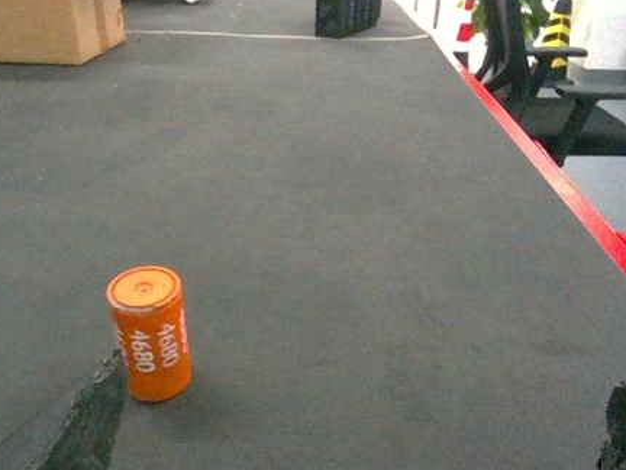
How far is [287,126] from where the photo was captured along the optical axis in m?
0.88

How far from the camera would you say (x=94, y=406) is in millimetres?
82

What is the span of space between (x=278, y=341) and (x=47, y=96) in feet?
2.44

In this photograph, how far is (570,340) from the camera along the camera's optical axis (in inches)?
18.01

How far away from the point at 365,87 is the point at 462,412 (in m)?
0.79

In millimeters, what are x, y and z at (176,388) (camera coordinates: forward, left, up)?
(380, 91, -102)

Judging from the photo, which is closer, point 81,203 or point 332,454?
point 332,454

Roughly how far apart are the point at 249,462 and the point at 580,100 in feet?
6.10

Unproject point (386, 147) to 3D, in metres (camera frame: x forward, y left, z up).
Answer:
(0.822, -0.102, 0.122)

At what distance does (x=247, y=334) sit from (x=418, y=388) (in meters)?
0.13

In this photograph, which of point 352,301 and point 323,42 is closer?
point 352,301

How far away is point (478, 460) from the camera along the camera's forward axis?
0.35m

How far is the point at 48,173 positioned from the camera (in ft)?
2.29

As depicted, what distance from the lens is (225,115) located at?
0.92 m

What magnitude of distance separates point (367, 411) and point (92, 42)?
1.06 metres

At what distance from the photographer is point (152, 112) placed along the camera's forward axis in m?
0.92

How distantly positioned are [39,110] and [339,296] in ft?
2.16

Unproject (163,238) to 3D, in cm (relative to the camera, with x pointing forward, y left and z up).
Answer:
(57.2, 14.8, -0.4)

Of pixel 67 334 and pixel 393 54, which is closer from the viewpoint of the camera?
pixel 67 334

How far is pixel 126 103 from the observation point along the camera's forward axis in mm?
948

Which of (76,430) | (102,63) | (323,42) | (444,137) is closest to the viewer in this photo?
(76,430)

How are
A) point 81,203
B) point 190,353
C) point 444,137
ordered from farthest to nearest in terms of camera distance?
1. point 444,137
2. point 81,203
3. point 190,353

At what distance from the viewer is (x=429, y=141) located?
85.2 centimetres
